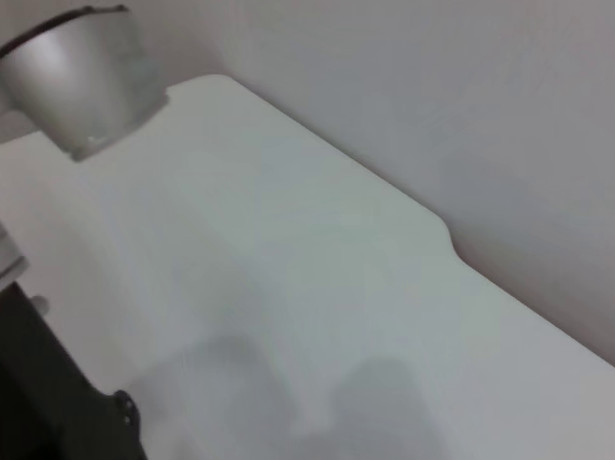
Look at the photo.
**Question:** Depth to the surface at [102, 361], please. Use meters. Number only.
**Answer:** 0.509

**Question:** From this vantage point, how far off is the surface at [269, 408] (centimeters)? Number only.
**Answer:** 46.1

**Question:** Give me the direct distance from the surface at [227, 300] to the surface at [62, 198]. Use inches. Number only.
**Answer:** 8.6

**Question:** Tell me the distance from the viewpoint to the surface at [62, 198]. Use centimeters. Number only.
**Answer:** 67.8

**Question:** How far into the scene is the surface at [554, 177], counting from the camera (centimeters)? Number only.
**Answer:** 48.9

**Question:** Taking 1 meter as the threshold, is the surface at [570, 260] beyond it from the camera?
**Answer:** No

